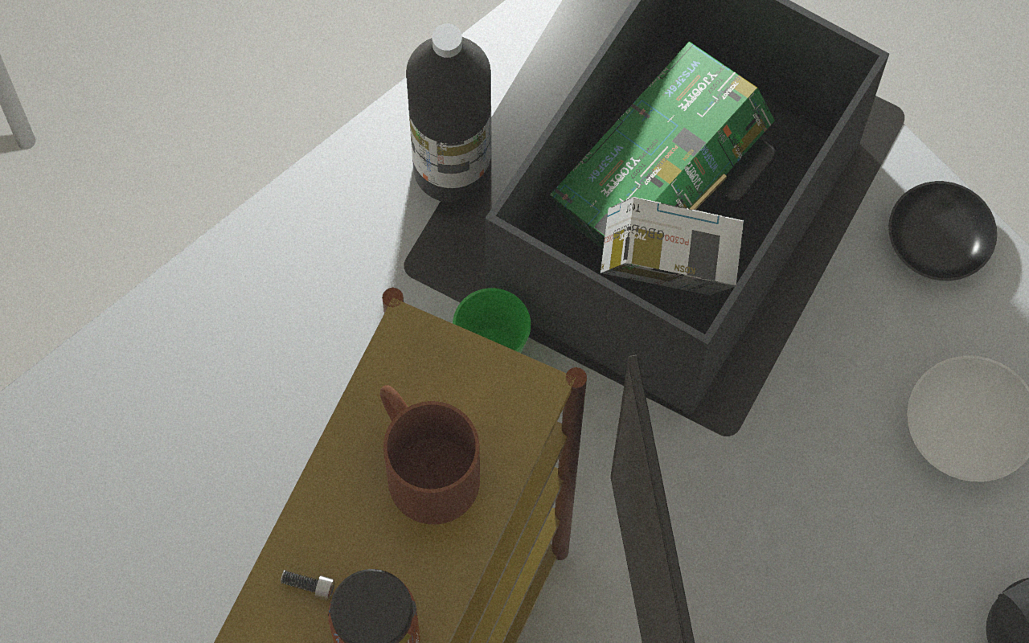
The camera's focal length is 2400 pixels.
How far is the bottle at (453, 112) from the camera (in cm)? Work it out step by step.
Real span ≈ 8.5 cm
Opposite edges: (409, 113), (491, 112)
Apparent span = sqrt((491 - 409)^2 + (113 - 112)^2) = 82 px
Depth = focal length * real span / apparent span = 2400 * 8.5 / 82 = 248.8 cm
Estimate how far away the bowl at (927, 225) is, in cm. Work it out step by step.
Real span ≈ 11.9 cm
Opposite edges: (891, 213), (994, 248)
Apparent span = sqrt((994 - 891)^2 + (248 - 213)^2) = 109 px
Depth = focal length * real span / apparent span = 2400 * 11.9 / 109 = 262.0 cm
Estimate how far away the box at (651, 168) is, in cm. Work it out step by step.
Real span ≈ 23.1 cm
Opposite edges: (588, 238), (737, 75)
Apparent span = sqrt((737 - 588)^2 + (238 - 75)^2) = 221 px
Depth = focal length * real span / apparent span = 2400 * 23.1 / 221 = 250.9 cm
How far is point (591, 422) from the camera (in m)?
2.587
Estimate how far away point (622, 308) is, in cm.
243.0
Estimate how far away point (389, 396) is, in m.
1.934
